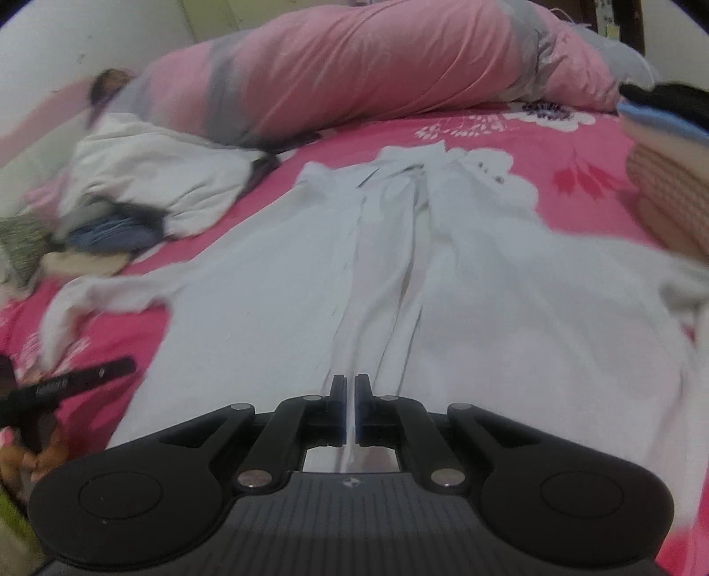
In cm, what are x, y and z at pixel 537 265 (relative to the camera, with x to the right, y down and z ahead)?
(15.8, -3.3, 25.2)

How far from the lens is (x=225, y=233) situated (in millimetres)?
441

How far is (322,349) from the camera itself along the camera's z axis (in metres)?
0.272

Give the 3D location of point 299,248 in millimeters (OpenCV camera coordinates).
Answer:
(-63, -67, 389)

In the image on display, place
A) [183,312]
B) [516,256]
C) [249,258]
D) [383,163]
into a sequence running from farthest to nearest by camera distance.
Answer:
[383,163]
[249,258]
[183,312]
[516,256]

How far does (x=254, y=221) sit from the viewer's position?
446 mm

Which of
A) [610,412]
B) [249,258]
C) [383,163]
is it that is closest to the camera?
[610,412]

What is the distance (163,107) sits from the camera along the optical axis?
1.752 feet

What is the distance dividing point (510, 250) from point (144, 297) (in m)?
0.436

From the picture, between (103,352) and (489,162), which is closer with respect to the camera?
(103,352)

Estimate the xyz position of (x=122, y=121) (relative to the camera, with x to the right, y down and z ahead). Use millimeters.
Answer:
(-504, -402, 515)

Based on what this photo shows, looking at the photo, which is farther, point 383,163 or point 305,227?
point 383,163

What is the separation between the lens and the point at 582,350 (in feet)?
0.659

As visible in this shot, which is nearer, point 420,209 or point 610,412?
point 610,412

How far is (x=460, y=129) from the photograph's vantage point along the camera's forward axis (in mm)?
529

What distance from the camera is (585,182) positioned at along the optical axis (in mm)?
361

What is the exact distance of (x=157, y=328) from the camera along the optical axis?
1.156ft

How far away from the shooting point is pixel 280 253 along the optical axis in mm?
393

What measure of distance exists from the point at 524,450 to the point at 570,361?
18.1cm

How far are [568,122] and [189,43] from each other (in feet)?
7.251

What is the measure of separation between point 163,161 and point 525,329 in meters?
0.668

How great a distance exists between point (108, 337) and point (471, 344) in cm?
44.7

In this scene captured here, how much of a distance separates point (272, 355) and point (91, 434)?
0.242 metres
